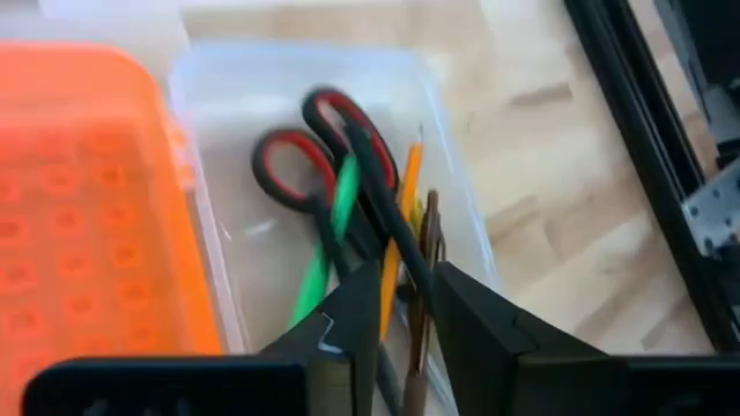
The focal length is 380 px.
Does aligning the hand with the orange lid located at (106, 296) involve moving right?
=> no
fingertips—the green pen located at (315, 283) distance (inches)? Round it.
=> 4 in
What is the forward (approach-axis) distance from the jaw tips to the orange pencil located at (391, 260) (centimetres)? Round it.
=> 9 cm
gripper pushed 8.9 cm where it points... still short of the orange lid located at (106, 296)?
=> no
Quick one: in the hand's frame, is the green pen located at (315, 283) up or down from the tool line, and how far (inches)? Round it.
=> 2 in down
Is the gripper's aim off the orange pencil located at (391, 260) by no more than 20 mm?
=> no
